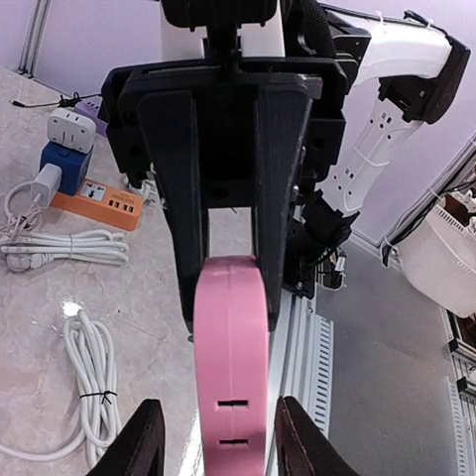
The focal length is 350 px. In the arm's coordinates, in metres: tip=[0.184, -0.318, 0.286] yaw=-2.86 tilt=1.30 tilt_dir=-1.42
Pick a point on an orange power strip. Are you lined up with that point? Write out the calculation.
Orange power strip: at (110, 205)
Going straight down, the gripper lands at: (218, 412)
Gap right in the picture: about -0.055 m
Gap up in the picture: about 0.358 m
Picture right, in the arm's axes = (cos(yaw), sin(yaw)) = (cos(-2.86), sin(-2.86)) = (-0.961, -0.278)
Picture up, in the arm's axes = (-sin(yaw), cos(yaw)) = (0.278, -0.961)
Move = gap right * picture right + gap up * picture up = -0.055 * (-0.961, -0.278) + 0.358 * (0.278, -0.961) = (0.152, -0.329) m
Goal = tip + move = (0.184, -0.318) + (0.152, -0.329) = (0.336, -0.647) m
Length of the move = sqrt(0.152^2 + (-0.329)^2) = 0.362 m
Lined up (within 0.02 m)? 0.362 >= 0.02, so no
